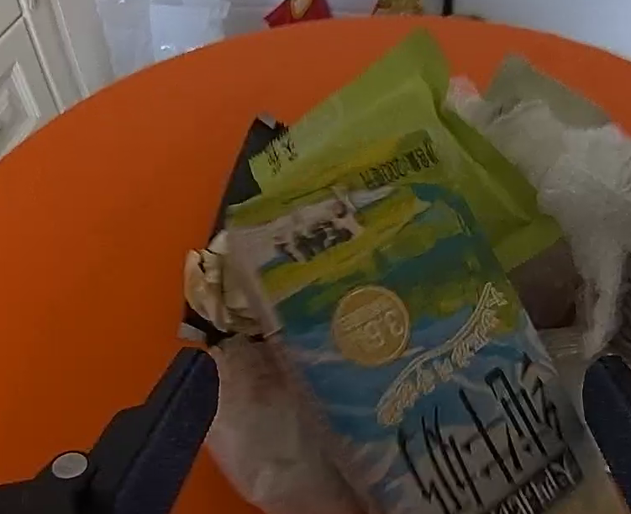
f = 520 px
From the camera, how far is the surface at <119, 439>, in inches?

Roughly 3.4 inches from the viewpoint.

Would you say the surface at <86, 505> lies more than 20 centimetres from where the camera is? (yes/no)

no

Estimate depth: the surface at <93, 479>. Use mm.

About 76 millimetres.

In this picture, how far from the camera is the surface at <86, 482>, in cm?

7.4 centimetres or so.

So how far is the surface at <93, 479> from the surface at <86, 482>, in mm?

Straight line: 2 millimetres.

